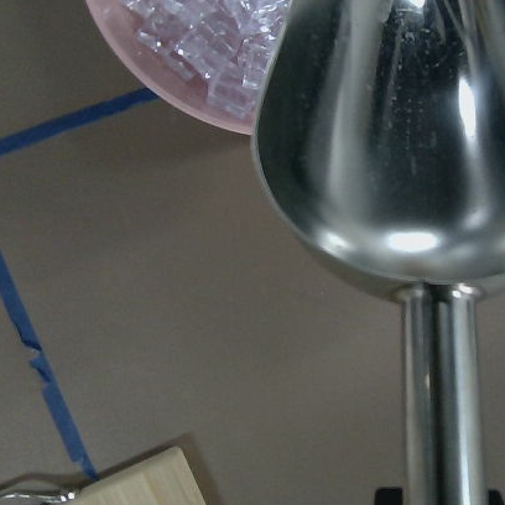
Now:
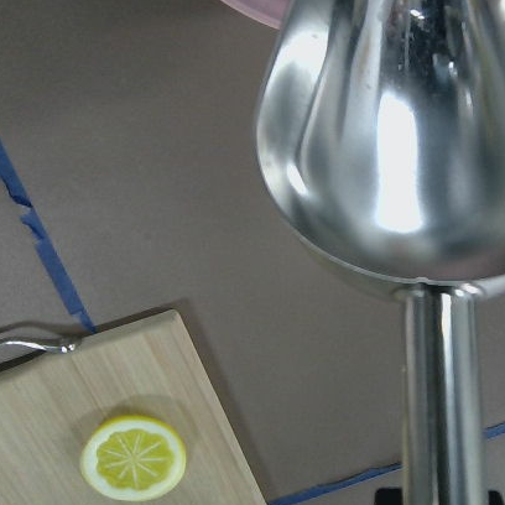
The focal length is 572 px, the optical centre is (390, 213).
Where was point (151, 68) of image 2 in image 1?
[150, 207]
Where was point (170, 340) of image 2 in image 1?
[171, 478]
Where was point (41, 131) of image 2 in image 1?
[52, 275]
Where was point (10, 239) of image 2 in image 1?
[18, 385]
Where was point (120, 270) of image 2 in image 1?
[123, 407]
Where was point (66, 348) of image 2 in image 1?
[65, 497]
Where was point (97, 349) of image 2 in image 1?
[96, 495]
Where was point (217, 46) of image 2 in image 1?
[207, 181]
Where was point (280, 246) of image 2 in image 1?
[279, 366]
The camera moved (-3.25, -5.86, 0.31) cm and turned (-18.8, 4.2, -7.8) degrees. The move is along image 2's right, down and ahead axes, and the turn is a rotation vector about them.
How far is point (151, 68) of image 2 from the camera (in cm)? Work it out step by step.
In image 1: (150, 207)
Lens distortion: small
Corrected for the turn = (150, 207) rotated by (18.8, -4.2, 7.8) degrees = (96, -32)
Disparity in y = -32 - 68 = -100 px
Pixels from centre = -32 - 213 = -245 px
Depth = (focal length · move down - pixels from centre · move ahead) / disparity = (572 · (-5.86) - (-245) · 0.31) / (-100) = (-3351.92 - (-75.95)) / (-100) = -3275.97 / (-100) = 32.8 cm
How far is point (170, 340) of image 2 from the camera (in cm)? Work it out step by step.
In image 1: (171, 478)
Lens distortion: small
Corrected for the turn = (171, 478) rotated by (18.8, -4.2, 7.8) degrees = (121, 247)
Disparity in y = 247 - 340 = -93 px
Pixels from centre = 247 - 213 = 34 px
Depth = (focal length · move down - pixels from centre · move ahead) / disparity = (572 · (-5.86) - 34 · 0.31) / (-93) = (-3351.92 - 10.54) / (-93) = -3362.46 / (-93) = 36.2 cm
